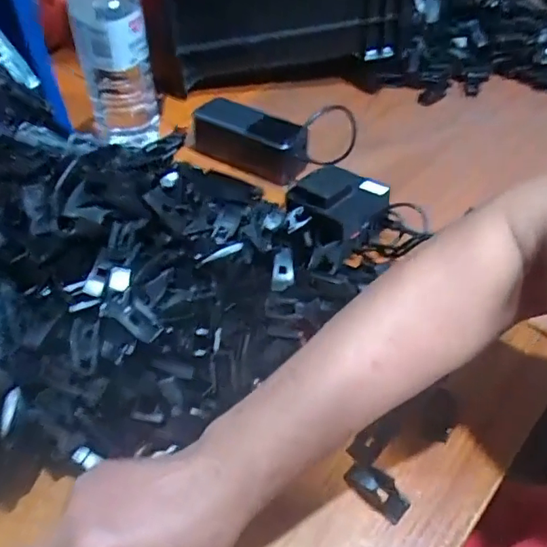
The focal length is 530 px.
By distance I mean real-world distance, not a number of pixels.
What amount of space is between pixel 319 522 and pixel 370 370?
0.389 feet

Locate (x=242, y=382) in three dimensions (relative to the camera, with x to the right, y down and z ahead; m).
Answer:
(-0.023, 0.081, 0.390)

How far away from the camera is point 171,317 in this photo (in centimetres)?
39.5

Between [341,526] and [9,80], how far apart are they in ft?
1.49

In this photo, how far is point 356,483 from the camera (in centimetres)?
35.0

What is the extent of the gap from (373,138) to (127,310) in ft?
1.31

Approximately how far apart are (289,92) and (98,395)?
0.55 meters

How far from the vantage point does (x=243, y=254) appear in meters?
0.42

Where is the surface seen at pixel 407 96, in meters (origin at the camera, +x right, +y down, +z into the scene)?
(0.188, -0.248, 0.741)

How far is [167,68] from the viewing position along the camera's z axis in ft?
2.32

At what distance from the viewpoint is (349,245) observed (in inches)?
19.23

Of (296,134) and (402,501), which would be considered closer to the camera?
(402,501)

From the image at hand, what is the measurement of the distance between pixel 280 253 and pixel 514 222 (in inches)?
8.16

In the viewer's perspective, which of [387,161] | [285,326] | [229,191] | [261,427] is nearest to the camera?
[261,427]

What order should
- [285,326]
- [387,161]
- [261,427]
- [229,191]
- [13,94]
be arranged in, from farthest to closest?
[387,161] → [229,191] → [13,94] → [285,326] → [261,427]

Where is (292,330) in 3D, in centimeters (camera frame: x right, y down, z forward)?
(1.6, 4.6, 42.3)

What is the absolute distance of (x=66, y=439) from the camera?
349 millimetres

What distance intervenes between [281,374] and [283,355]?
11.1 centimetres

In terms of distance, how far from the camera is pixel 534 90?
79.3 centimetres

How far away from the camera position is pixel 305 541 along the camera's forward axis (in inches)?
12.88

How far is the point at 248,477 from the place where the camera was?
0.27 metres

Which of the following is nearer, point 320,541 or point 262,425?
point 262,425

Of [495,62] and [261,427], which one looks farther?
[495,62]
